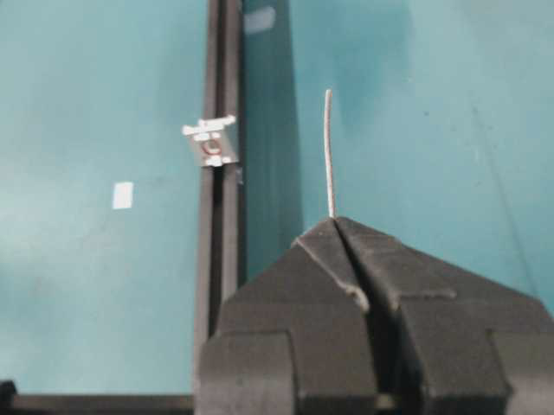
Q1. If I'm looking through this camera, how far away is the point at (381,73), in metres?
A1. It's roughly 0.341 metres from the lens.

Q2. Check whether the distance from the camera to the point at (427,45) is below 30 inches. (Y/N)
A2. Y

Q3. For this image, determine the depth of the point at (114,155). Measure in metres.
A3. The camera is 0.348 metres from the point at (114,155).

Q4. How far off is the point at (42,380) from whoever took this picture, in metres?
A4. It's about 0.283 metres away.

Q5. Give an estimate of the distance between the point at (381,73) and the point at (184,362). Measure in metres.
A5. I'd say 0.203 metres.

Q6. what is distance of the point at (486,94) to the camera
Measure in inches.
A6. Estimated at 12.6 inches.

